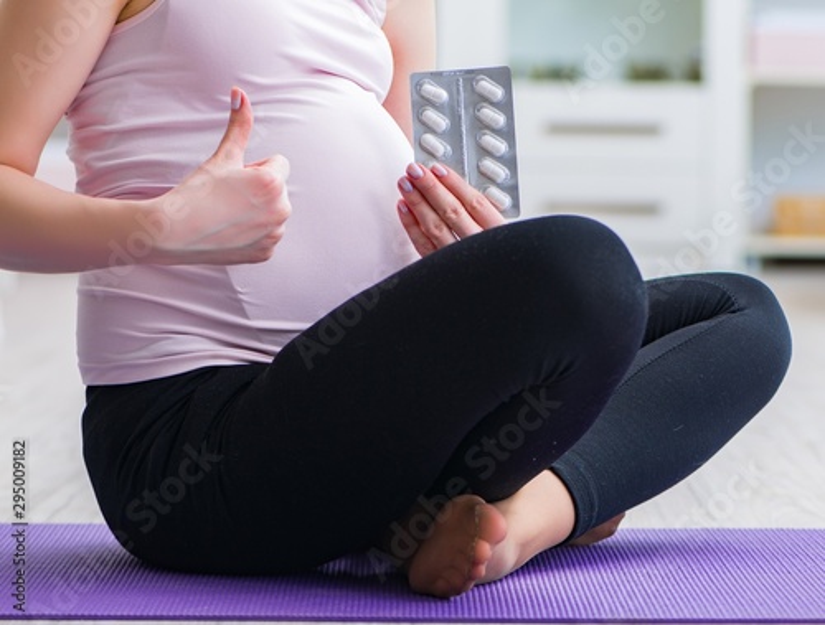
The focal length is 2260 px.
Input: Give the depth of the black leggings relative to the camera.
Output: 1.7 m
